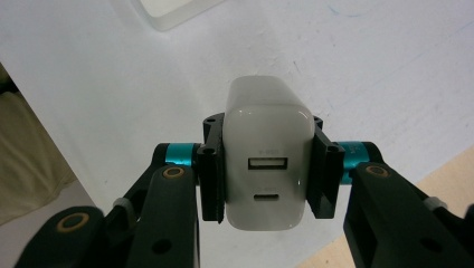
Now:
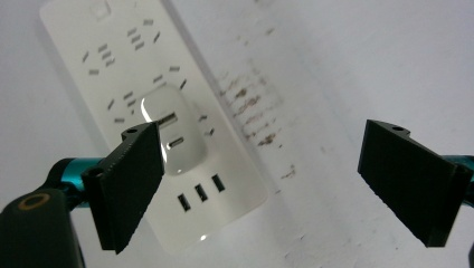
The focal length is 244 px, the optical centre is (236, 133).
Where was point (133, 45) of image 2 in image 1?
out of view
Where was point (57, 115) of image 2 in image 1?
out of view
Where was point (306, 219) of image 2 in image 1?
[266, 19]
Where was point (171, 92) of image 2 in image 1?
out of view
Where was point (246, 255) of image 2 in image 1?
[217, 45]
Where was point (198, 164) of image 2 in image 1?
out of view
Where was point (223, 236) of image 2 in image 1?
[197, 29]
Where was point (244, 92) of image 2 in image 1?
out of view
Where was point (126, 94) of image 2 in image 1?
out of view
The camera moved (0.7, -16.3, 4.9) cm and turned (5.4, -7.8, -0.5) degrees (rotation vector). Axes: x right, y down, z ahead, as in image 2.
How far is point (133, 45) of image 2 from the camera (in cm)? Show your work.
In image 1: out of view, so can't triangulate
Estimated depth ≈ 18.2 cm
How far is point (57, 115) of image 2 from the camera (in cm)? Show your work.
In image 1: out of view, so can't triangulate
Estimated depth ≈ 20.6 cm
